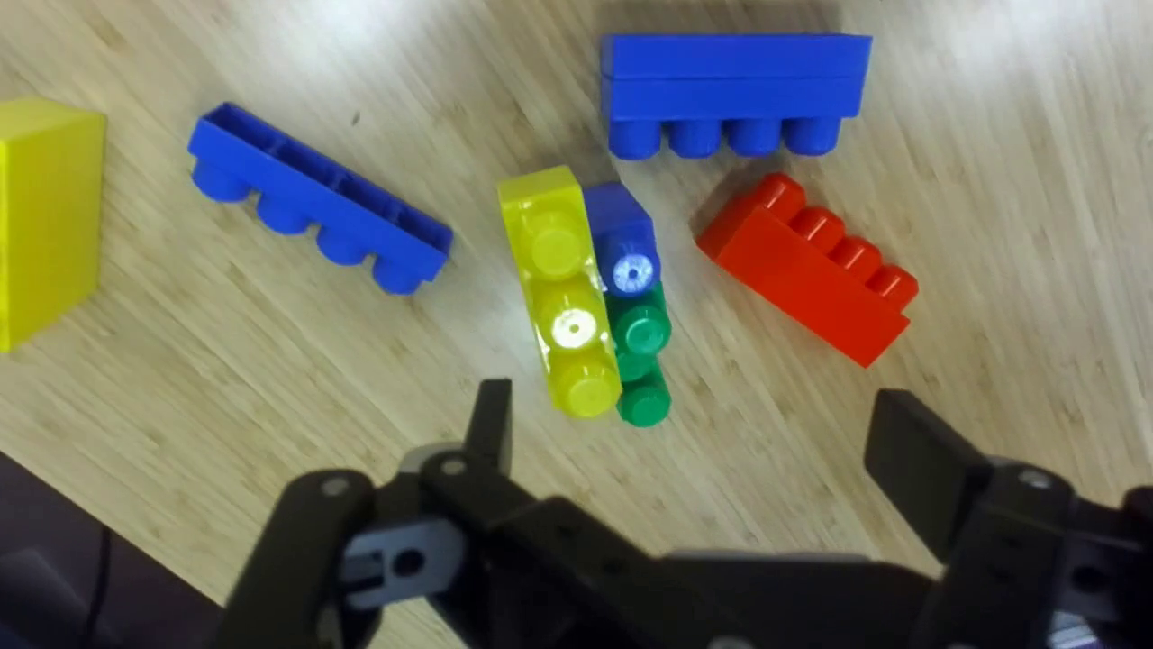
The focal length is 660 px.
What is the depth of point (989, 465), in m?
0.124
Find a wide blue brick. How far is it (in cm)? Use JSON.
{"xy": [733, 78], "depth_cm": 31.3}
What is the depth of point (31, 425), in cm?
38.0
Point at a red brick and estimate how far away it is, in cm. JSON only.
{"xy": [811, 278], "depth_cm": 36.7}
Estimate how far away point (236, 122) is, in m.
0.308
